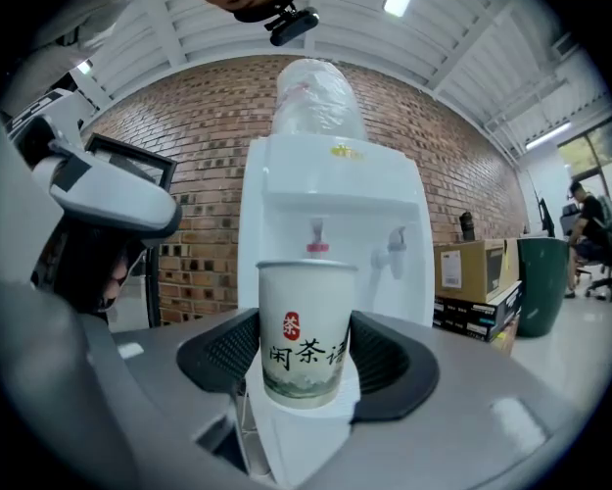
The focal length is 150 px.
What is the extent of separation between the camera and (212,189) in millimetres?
563

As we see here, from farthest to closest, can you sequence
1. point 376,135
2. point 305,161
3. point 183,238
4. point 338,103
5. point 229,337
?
point 376,135 → point 183,238 → point 338,103 → point 305,161 → point 229,337

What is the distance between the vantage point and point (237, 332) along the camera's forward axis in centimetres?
6.5

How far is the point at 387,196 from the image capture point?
0.630 feet

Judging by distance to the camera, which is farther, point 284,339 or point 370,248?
point 370,248

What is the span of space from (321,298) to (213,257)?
1.979 ft

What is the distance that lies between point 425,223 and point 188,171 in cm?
89.6

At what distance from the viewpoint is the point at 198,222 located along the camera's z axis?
0.543m

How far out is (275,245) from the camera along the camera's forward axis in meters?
0.175

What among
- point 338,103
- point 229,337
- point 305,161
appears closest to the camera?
point 229,337

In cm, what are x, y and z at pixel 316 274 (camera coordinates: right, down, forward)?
(0.5, 1.5, 7.2)

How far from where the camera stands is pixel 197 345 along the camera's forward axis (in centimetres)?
4.1

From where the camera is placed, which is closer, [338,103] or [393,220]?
[393,220]

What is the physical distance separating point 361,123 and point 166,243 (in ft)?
2.745

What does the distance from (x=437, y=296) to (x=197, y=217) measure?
1.109 meters

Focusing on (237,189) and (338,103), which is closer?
(338,103)

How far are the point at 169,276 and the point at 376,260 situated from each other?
0.769 meters

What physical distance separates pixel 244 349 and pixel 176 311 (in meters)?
0.718

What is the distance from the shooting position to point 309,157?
0.185 metres

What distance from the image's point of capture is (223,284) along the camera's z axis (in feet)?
1.757

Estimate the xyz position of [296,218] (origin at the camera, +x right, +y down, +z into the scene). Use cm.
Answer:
(-1.2, -3.3, 17.8)

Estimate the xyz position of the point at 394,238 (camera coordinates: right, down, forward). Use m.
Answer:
(0.121, -0.008, 0.186)

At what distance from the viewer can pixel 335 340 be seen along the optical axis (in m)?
0.074
